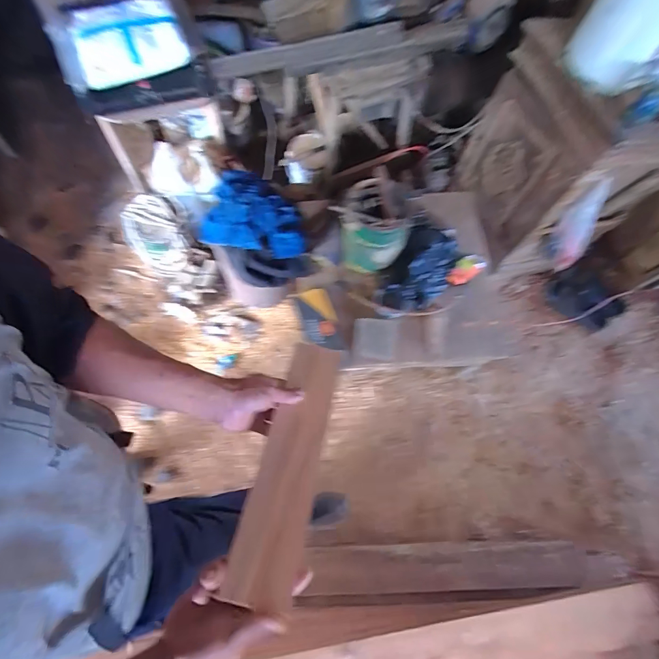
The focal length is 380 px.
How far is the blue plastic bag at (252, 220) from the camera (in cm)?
118.3
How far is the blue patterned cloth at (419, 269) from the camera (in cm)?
117.1
